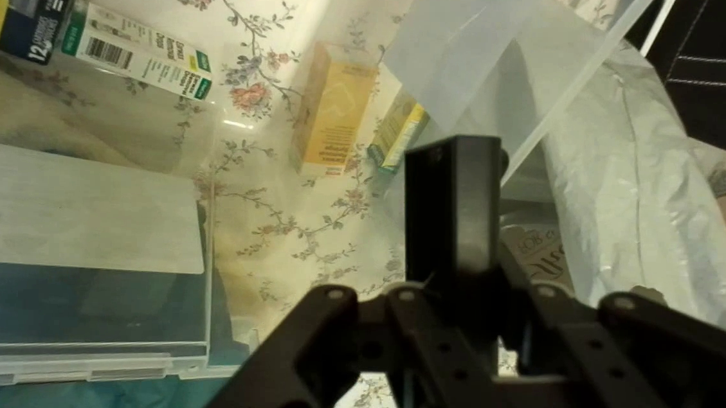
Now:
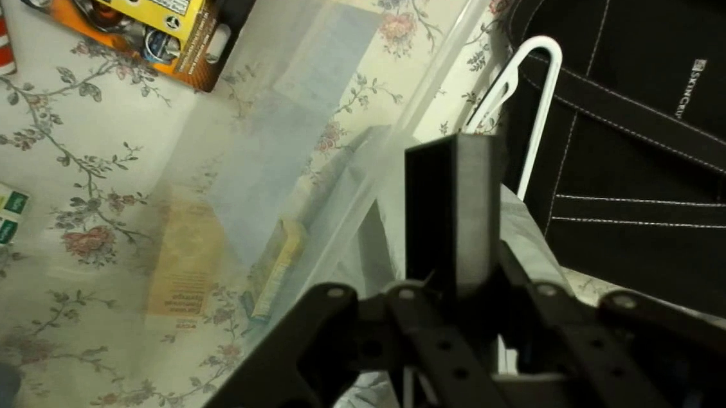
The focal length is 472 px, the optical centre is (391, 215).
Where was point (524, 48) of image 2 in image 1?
out of view
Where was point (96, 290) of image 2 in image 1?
[257, 140]
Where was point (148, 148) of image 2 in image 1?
[303, 7]
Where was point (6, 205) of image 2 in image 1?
[199, 64]
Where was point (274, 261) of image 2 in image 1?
[406, 118]
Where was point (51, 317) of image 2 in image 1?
[223, 162]
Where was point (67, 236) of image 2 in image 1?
[234, 91]
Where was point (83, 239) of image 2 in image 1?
[246, 94]
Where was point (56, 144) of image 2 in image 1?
[227, 4]
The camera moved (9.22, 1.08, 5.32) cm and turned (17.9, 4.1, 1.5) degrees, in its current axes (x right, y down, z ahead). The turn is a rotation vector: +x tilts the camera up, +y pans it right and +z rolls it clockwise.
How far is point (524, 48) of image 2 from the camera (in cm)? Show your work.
Same point in image 1: out of view, so can't triangulate
Depth by eye ≈ 43.8 cm
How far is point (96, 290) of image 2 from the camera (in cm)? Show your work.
Same point in image 1: (257, 140)
Lens distortion: small
Corrected for the turn = (257, 140) rotated by (-17.9, -4.1, -1.5) degrees = (219, 293)
Disparity in x = 219 - 96 = 123 px
Pixels from centre = 219 - 391 = -172 px
Depth = (focal length * move right - pixels from centre * move ahead) / disparity = (472 * 9.22 - (-172) * 5.32) / 123 = (4351.84 - (-915.04)) / 123 = 5266.88 / 123 = 42.8 cm
